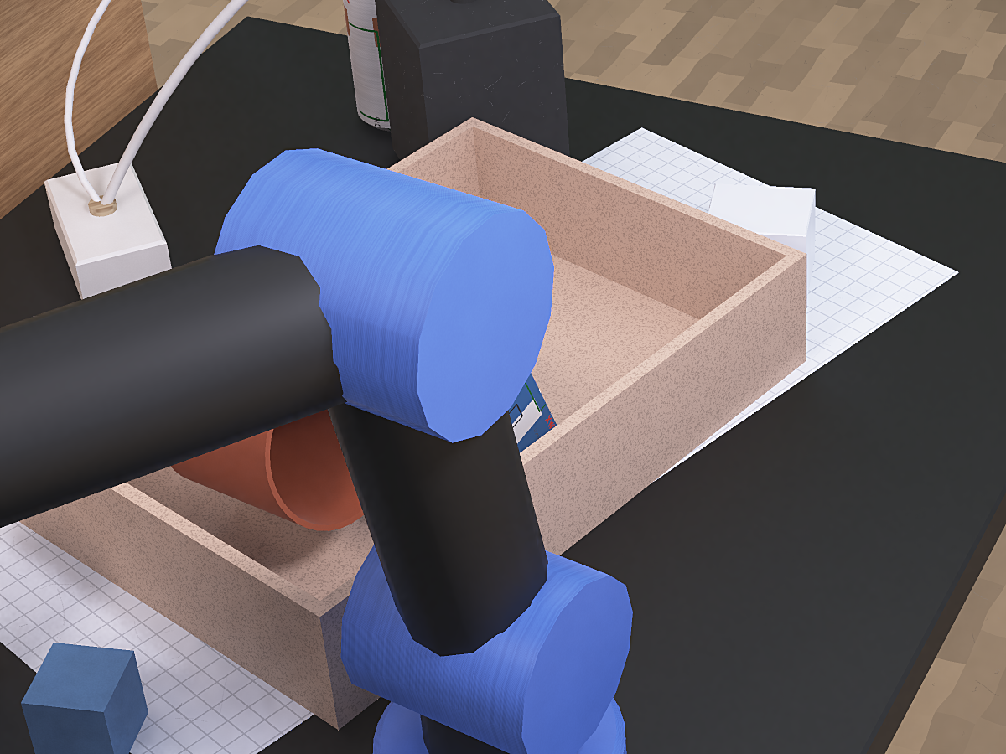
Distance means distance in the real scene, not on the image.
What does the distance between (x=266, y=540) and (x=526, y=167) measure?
31.5 cm

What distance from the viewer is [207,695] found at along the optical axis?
3.762ft

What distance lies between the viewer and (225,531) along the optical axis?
48.96 inches

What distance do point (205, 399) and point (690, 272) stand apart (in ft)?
1.882

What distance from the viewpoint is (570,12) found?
300.2 cm

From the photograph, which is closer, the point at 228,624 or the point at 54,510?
the point at 228,624

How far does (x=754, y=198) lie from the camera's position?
4.536 ft

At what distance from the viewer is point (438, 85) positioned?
1427 millimetres

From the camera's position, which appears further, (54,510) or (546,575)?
(54,510)

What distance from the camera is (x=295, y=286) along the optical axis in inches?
32.83

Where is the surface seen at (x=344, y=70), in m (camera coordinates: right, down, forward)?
(-0.115, -0.221, 1.654)

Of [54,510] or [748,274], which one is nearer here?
[54,510]

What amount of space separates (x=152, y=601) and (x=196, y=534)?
0.273ft

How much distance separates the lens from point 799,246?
4.437ft

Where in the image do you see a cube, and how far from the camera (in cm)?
[85,701], 108.9 cm

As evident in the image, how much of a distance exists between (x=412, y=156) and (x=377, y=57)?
0.519 ft

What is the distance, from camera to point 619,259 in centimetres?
139.3

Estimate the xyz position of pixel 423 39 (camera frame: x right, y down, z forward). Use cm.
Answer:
(-4.9, -20.8, 141.2)
